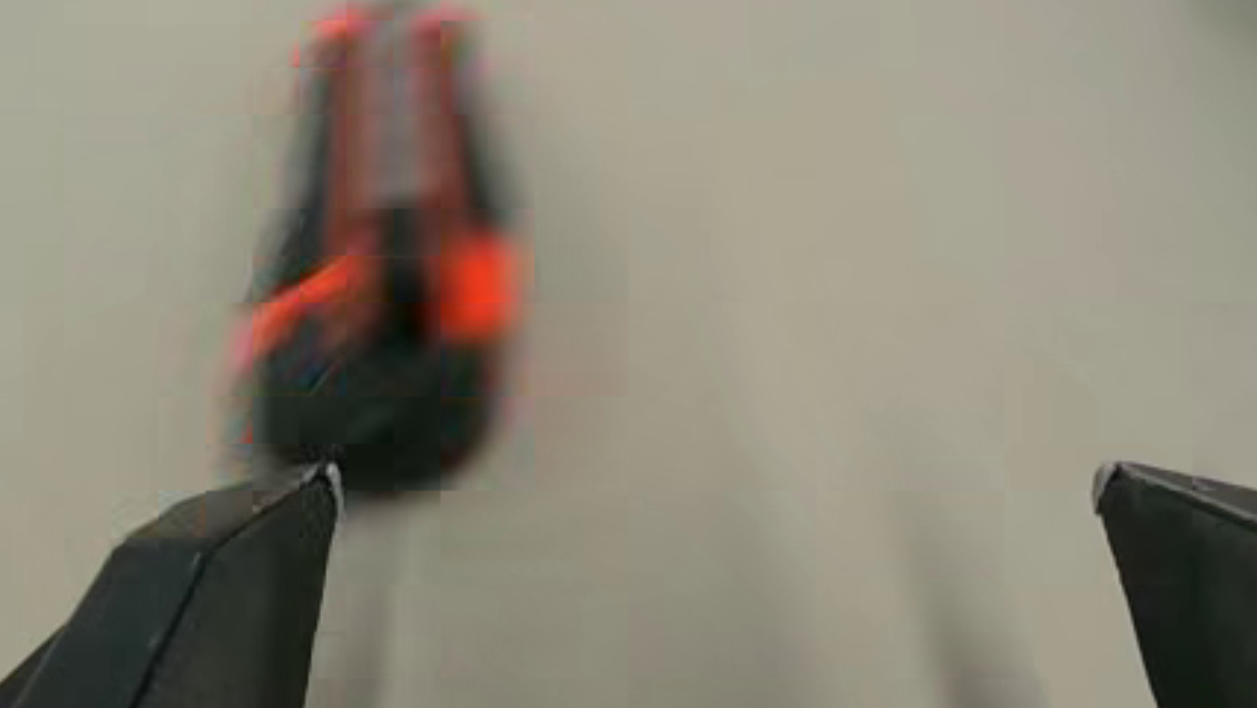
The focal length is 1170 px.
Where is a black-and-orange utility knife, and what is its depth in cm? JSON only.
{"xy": [380, 239], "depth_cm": 15.9}
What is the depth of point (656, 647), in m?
0.138
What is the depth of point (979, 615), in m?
0.145
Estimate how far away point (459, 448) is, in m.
0.156
